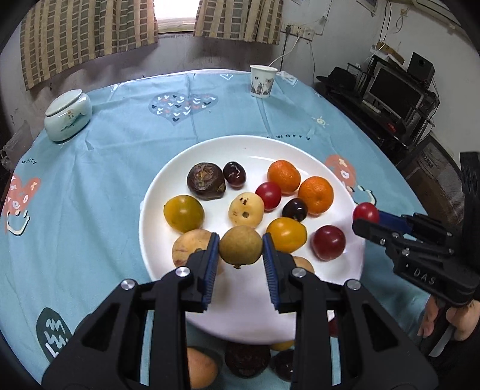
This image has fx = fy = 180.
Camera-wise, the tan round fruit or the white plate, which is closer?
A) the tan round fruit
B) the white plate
A)
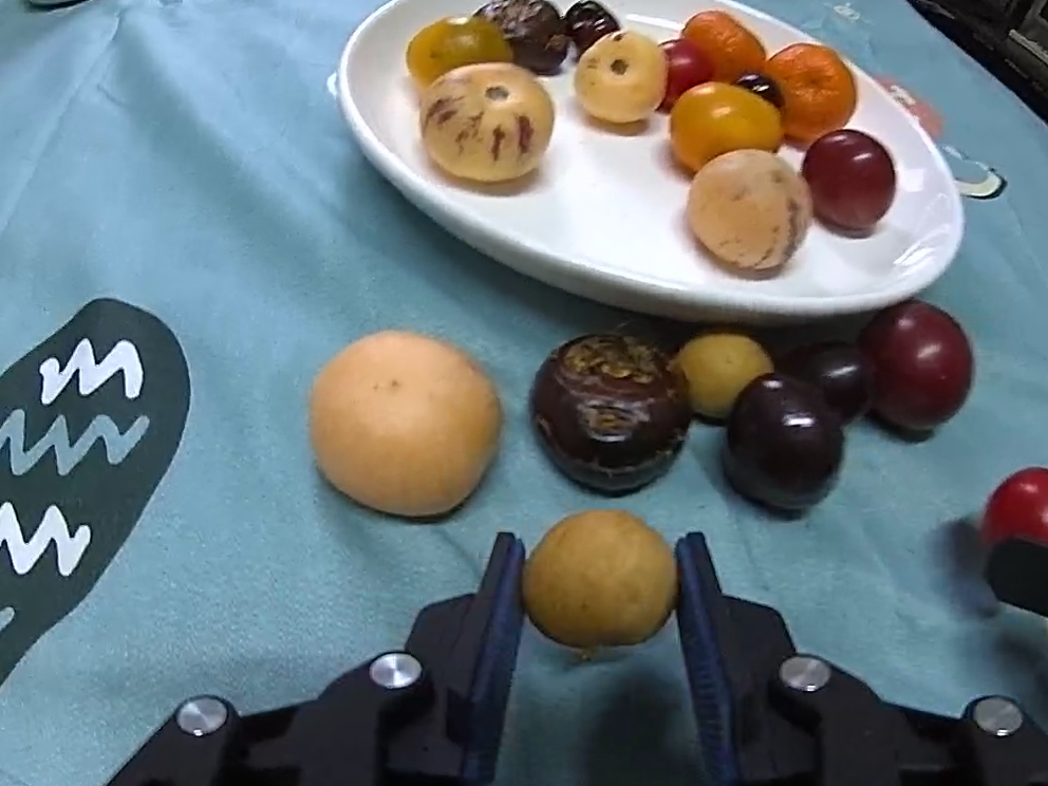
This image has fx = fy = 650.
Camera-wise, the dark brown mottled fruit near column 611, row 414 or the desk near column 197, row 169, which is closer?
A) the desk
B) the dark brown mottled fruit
B)
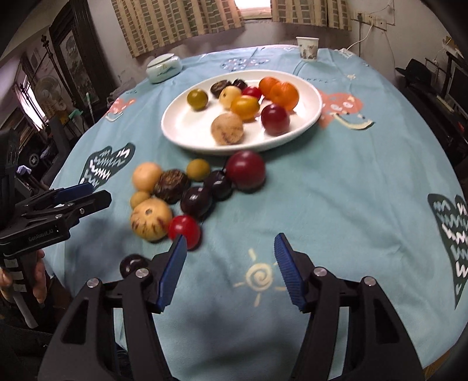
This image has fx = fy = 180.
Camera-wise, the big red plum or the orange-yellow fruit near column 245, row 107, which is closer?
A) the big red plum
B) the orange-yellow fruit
A)
